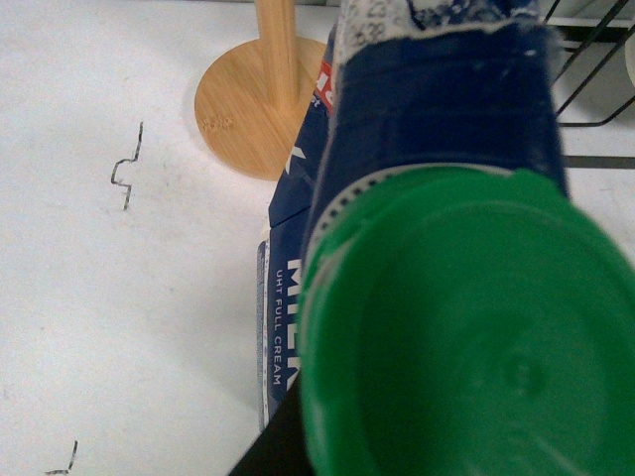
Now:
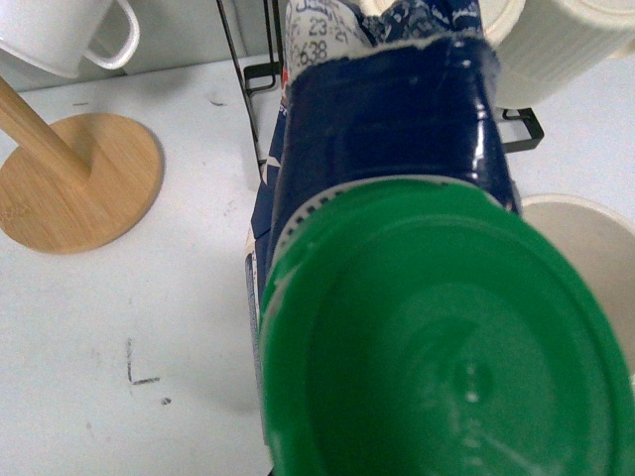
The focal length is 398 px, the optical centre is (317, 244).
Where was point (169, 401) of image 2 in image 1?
hidden
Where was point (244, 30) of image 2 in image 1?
out of view
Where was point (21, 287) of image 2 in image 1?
[217, 205]
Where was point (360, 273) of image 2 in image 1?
moved
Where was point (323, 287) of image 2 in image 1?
moved
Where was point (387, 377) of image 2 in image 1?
on the gripper
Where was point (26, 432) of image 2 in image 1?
[226, 358]
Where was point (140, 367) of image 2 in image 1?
hidden
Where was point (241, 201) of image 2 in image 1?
hidden
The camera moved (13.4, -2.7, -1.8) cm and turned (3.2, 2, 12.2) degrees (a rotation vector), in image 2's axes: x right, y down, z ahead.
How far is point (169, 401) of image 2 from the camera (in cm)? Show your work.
Match in image 1: hidden, so can't triangulate
Estimated depth ≈ 24.5 cm
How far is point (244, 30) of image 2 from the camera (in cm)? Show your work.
Match in image 1: out of view, so can't triangulate
Estimated depth ≈ 33.5 cm
